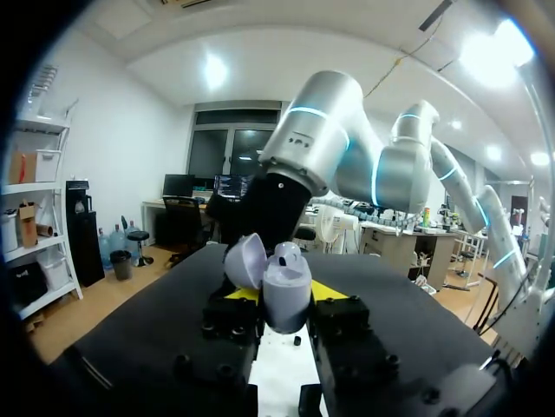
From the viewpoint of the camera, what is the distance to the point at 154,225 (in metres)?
2.373

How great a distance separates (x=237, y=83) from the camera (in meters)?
2.129

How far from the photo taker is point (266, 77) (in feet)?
6.577

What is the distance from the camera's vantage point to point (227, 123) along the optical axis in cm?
293.1

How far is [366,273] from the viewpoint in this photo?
49.5 cm

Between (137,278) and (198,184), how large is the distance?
6.914 feet

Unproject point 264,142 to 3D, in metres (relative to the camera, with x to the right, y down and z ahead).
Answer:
(-0.373, -1.192, 2.964)

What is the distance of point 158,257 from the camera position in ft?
6.419

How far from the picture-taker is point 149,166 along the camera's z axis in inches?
84.48

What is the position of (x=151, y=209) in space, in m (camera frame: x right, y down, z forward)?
(-2.085, -0.041, 2.275)

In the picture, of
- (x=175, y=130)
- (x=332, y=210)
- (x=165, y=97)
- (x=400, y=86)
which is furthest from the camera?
(x=175, y=130)

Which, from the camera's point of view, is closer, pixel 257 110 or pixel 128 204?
pixel 128 204

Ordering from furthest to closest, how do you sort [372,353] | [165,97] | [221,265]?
[165,97] > [221,265] > [372,353]

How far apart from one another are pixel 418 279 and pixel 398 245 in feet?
1.471

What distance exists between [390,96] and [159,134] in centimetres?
358.8

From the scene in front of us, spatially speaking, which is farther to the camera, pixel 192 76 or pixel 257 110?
pixel 257 110

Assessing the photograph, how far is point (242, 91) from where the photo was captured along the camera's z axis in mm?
2388

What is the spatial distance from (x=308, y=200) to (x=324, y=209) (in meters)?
1.024

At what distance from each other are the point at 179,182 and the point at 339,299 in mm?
2972

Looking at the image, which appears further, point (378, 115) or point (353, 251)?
point (378, 115)

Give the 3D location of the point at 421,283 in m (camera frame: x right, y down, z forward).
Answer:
(1.265, 0.661, 1.253)

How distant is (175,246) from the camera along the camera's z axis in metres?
2.484

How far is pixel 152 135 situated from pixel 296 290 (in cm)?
310.7
